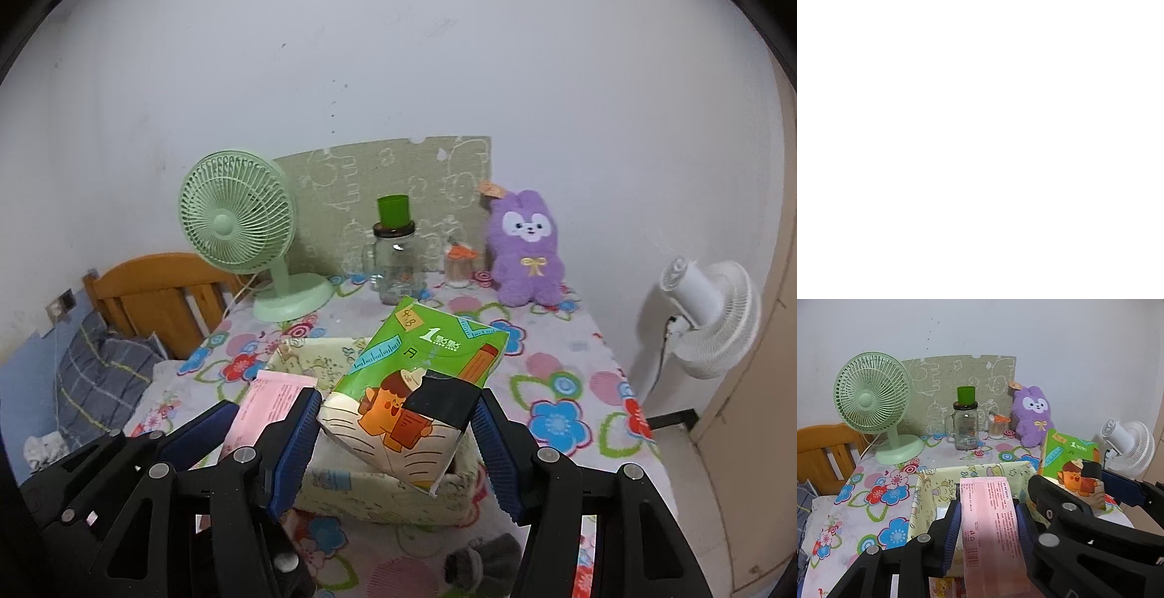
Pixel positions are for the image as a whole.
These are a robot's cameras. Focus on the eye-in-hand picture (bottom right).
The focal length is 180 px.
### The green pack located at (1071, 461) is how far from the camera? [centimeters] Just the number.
12.5

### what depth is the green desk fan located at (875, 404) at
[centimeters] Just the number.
34.5

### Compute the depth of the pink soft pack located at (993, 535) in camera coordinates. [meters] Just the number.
0.101

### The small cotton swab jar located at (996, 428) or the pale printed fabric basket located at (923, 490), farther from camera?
small cotton swab jar

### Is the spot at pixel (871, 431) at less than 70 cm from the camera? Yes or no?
yes

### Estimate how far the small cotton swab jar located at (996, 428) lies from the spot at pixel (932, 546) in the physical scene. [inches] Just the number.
21.1

